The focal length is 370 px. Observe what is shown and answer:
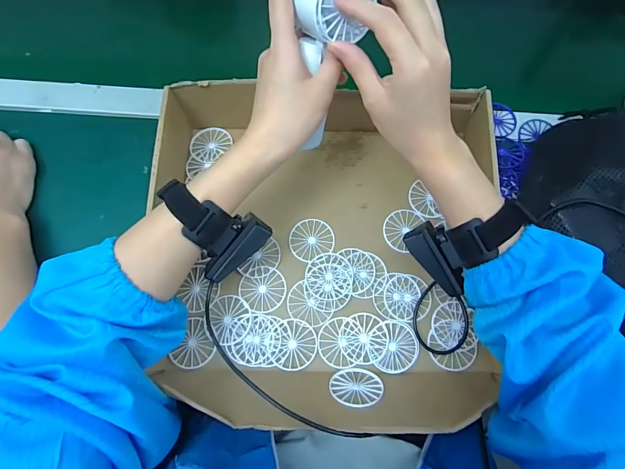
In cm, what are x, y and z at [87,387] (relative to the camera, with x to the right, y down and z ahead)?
(-14.7, 10.0, 24.7)

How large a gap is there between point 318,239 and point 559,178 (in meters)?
0.26

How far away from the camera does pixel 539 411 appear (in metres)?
0.24

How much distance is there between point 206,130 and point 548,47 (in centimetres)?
86.0

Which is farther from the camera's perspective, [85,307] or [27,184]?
[27,184]

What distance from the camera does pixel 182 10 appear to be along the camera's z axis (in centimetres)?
107.4

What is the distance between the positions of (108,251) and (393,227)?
0.28 metres

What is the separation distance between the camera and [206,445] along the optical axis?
0.36m

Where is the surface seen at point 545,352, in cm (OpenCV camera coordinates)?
(16.6, 8.4, 25.6)

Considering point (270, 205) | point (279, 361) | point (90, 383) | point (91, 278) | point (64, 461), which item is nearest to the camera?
point (64, 461)

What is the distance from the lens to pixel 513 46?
896 millimetres

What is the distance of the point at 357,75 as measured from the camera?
28.4 cm

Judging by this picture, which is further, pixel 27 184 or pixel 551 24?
pixel 551 24

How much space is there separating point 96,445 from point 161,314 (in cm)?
9.0

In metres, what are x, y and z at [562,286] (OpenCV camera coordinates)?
(0.176, 0.037, 0.254)

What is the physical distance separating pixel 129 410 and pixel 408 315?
10.36 inches

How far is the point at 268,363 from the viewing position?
0.38 metres

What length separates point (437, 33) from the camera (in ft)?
0.85

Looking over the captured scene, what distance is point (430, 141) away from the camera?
284mm

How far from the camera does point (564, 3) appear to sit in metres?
0.78

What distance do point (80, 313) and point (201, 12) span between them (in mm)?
1081

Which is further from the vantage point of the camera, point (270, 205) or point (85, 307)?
point (270, 205)

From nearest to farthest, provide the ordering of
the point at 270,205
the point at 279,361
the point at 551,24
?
the point at 279,361 < the point at 270,205 < the point at 551,24
